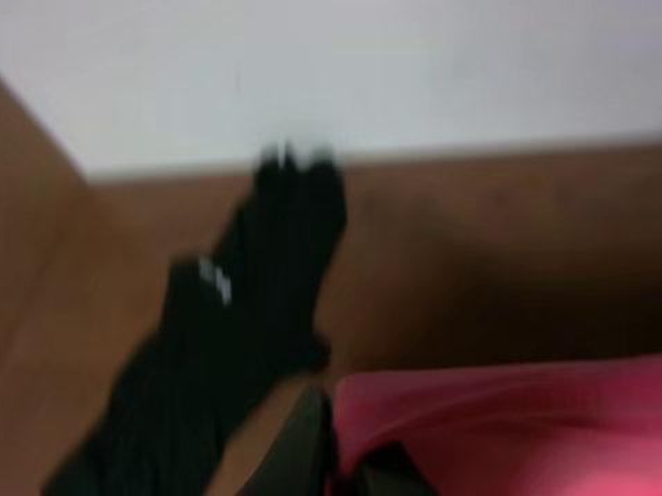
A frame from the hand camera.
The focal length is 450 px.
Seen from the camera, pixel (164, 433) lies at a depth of 53.2 centimeters.
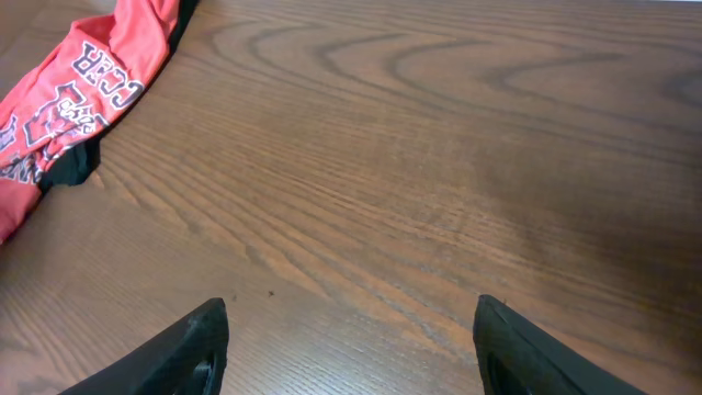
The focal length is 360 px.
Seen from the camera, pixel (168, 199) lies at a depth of 40.5 centimeters.
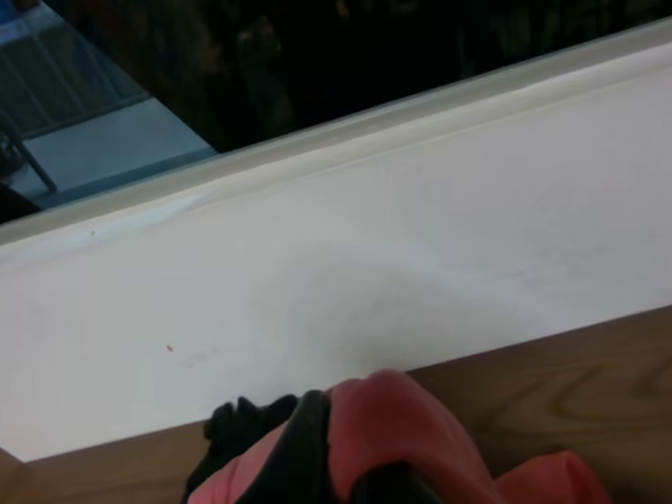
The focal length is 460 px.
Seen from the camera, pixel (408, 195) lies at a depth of 47.6 centimeters.
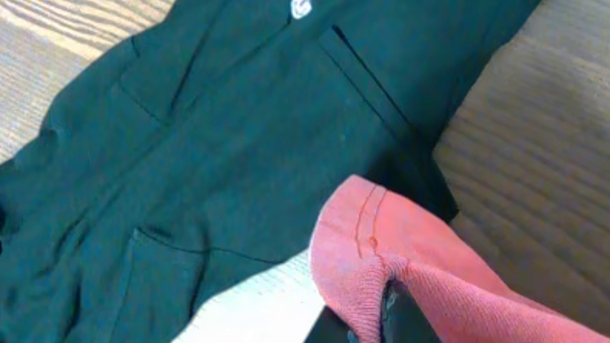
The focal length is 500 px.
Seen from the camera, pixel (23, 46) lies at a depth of 40.4 centimeters.
